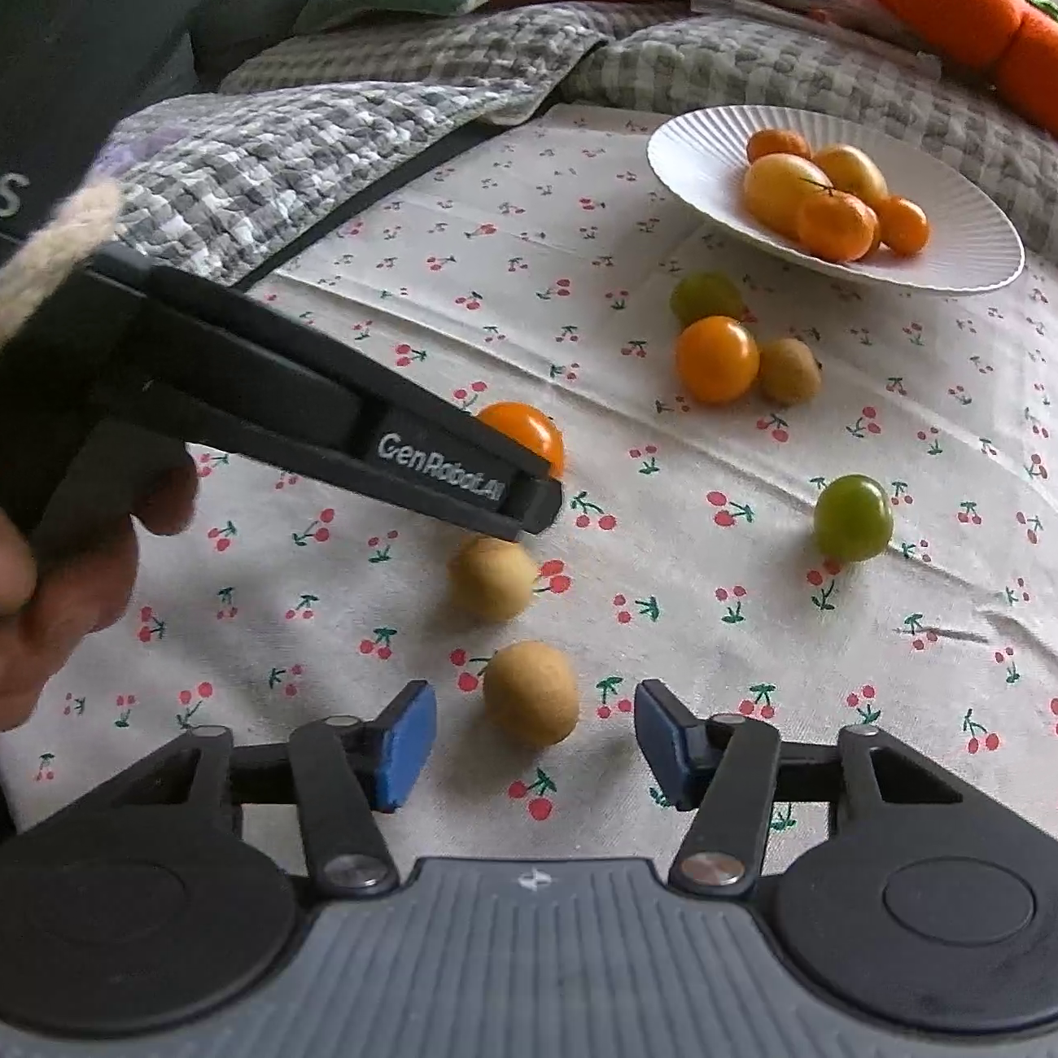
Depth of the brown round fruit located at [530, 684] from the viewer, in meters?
0.134

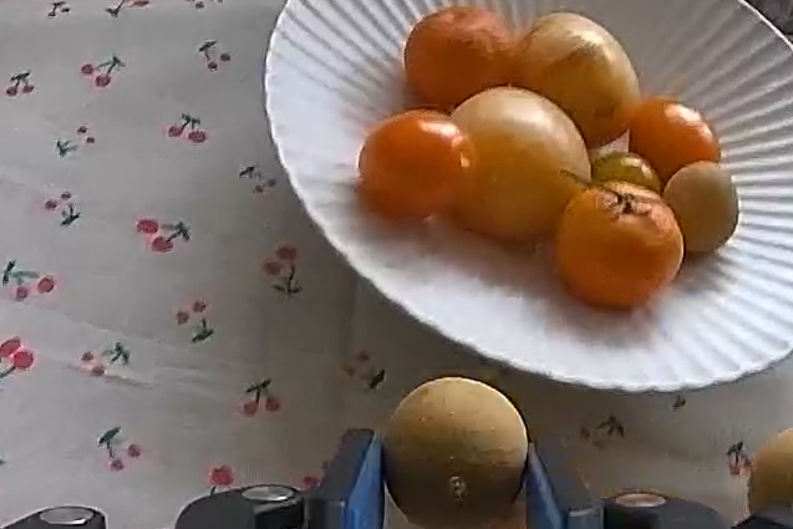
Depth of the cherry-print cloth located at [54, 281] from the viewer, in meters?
0.267

